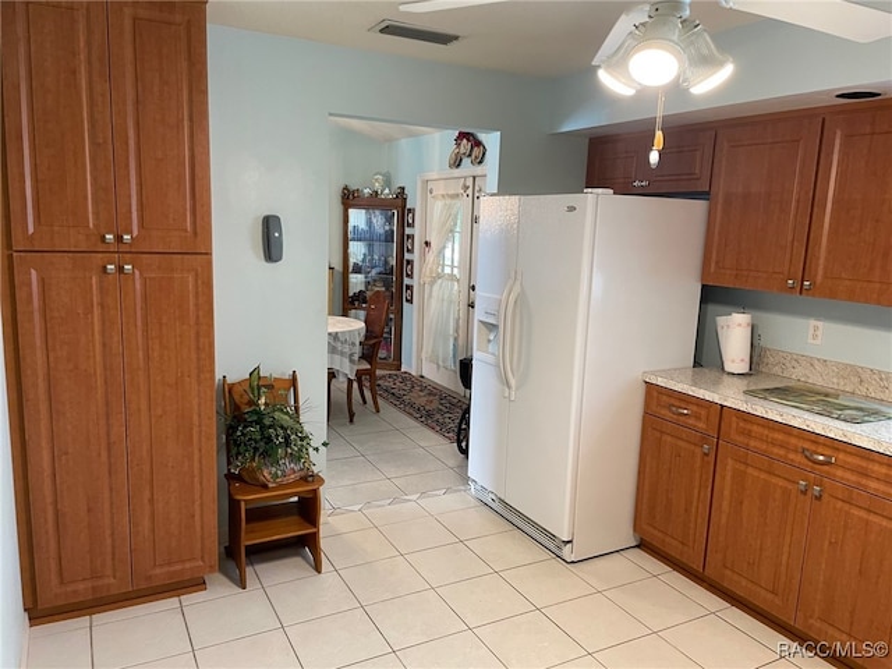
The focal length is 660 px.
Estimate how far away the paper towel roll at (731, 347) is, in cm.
309.4
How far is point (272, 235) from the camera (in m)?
3.01
